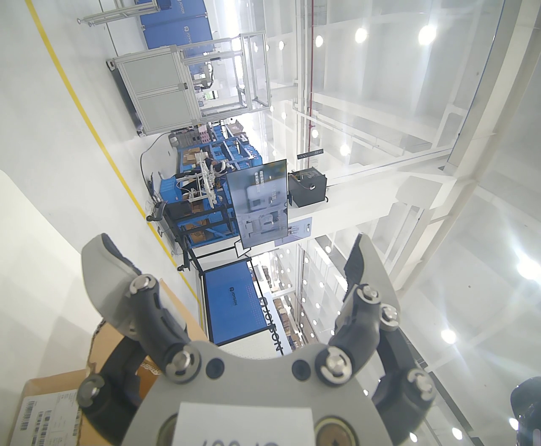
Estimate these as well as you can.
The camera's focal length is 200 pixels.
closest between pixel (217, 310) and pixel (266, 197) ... pixel (266, 197)
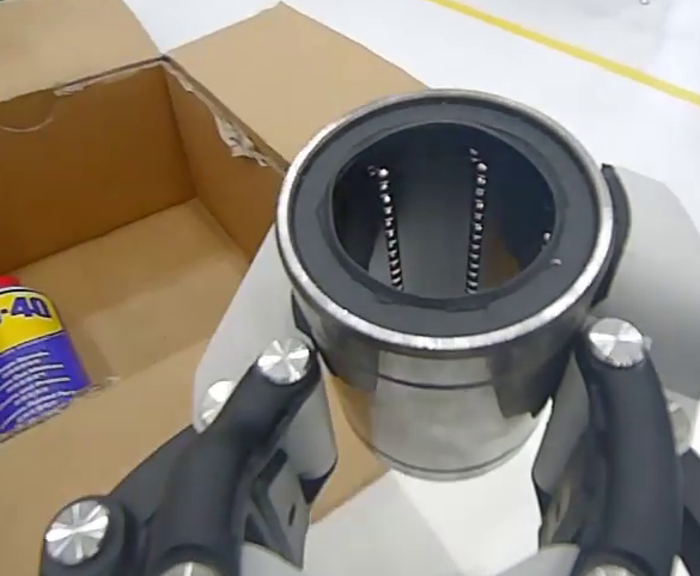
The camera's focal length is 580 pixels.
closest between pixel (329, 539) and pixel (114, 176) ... pixel (329, 539)
